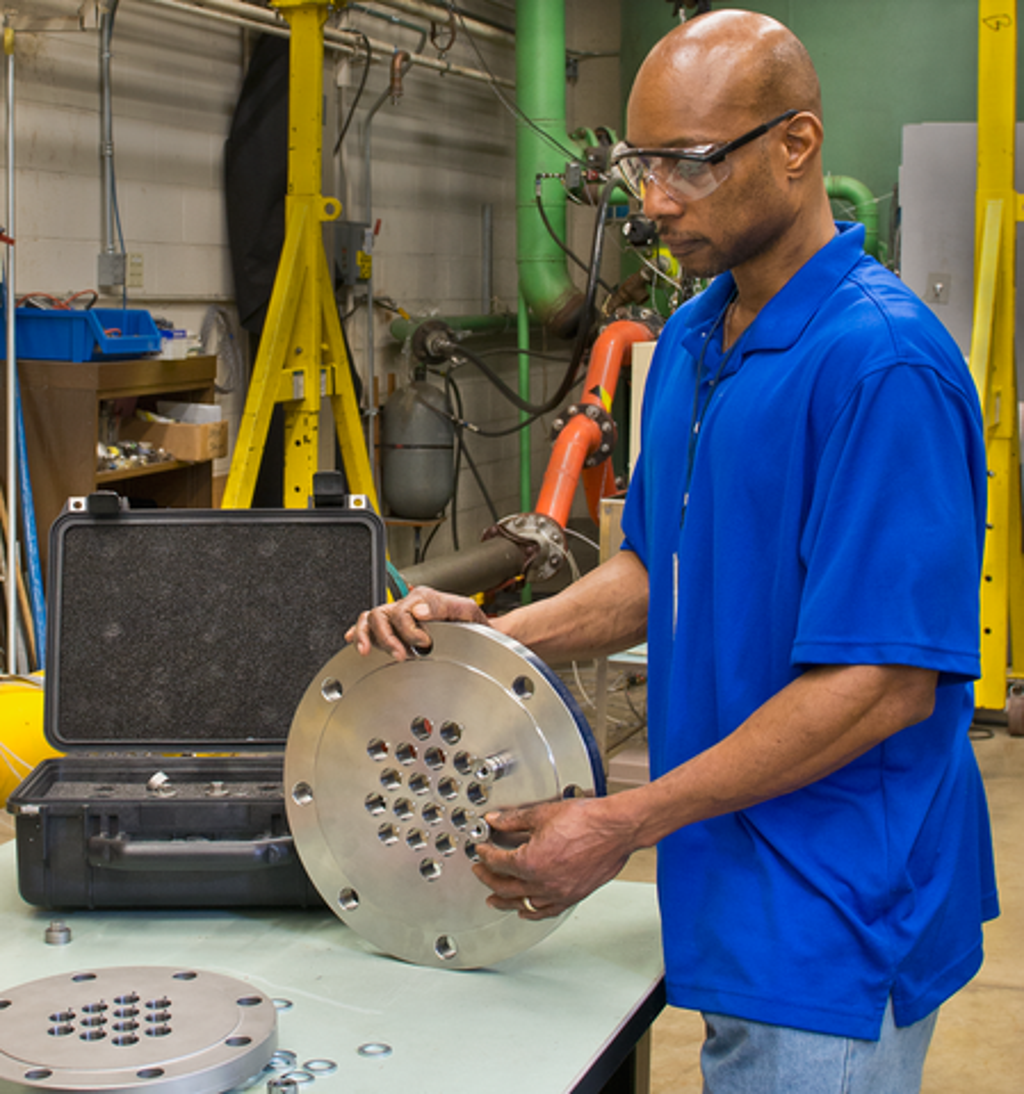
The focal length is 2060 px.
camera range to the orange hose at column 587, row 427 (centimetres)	445.4
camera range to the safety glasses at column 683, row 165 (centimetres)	185.1
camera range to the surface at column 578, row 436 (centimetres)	441.9
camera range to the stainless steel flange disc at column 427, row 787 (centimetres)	193.7
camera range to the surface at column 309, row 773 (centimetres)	198.6
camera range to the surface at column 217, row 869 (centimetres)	205.4
